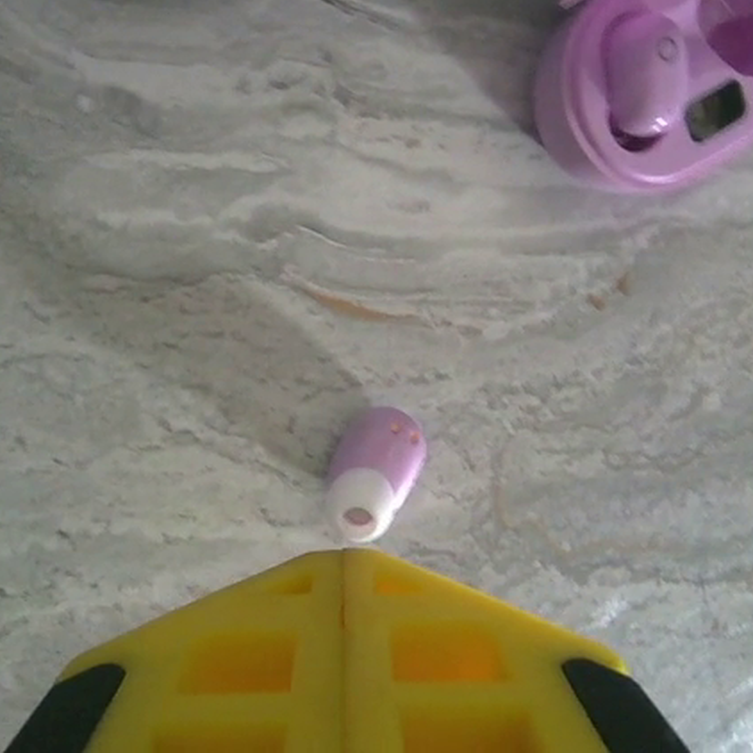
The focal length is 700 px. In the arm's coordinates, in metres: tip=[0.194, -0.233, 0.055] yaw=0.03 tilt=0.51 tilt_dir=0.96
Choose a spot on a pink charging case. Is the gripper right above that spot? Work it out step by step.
Pink charging case: at (668, 68)
Going straight down, the gripper lands at: (266, 500)
Error right in the picture ≈ 0.068 m
Error up in the picture ≈ 0.079 m
Picture right, in the arm's axes = (cos(yaw), sin(yaw)) = (cos(0.03), sin(0.03)) = (1.000, 0.030)
Picture up, in the arm's axes = (-sin(yaw), cos(yaw)) = (-0.030, 1.000)
Move = error right * picture right + error up * picture up = 0.068 * (1.000, 0.030) + 0.079 * (-0.030, 1.000) = (0.066, 0.081) m
New position = tip + move = (0.194, -0.233) + (0.066, 0.081) = (0.260, -0.152) m
Length of the move = sqrt(0.066^2 + 0.081^2) = 0.104 m
Lined up (within 0.02 m)? 0.104 >= 0.02, so no
